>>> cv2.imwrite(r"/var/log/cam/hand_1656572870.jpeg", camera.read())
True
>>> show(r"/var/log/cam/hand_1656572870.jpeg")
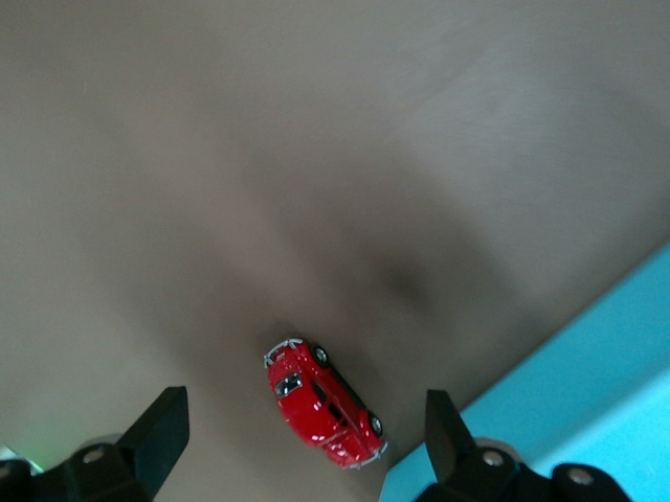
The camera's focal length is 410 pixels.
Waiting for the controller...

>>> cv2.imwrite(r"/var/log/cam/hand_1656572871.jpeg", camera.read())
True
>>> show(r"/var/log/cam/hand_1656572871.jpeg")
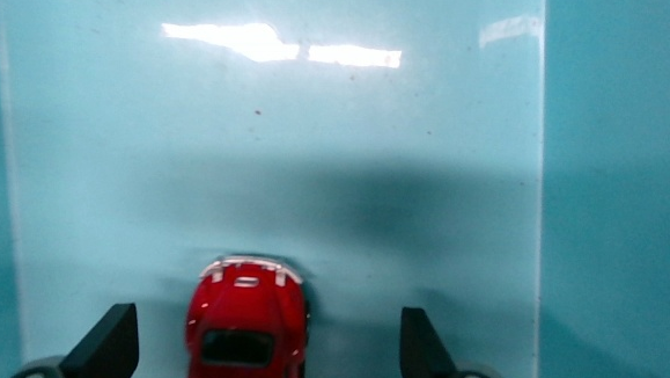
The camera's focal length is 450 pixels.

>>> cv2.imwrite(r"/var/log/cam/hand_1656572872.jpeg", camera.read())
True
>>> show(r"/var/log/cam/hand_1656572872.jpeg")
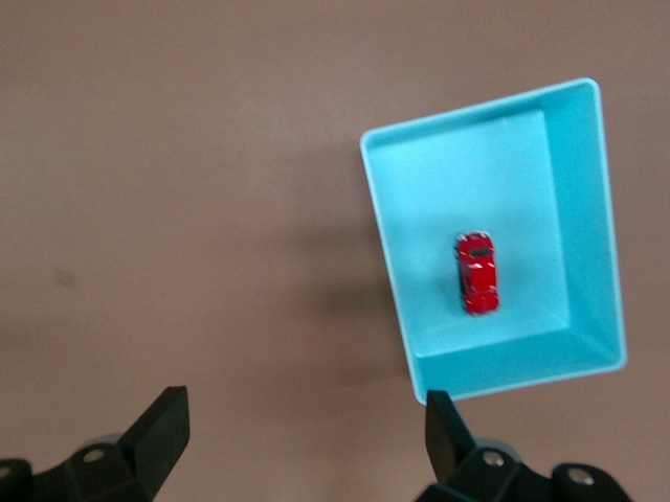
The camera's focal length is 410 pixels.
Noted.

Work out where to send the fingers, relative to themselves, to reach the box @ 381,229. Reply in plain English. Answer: Looks like 2.5in to the right, 2.0in up and 11.9in forward.
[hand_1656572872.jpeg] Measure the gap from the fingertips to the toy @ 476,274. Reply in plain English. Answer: Around 15.3in to the toy @ 476,274.
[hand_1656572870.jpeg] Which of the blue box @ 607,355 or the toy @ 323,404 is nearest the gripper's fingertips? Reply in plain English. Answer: The toy is the closer one.
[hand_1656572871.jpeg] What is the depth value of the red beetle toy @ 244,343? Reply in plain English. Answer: 6.0in or so.
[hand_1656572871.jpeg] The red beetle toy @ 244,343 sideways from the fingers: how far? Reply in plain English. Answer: Should be 0.4in to the left.
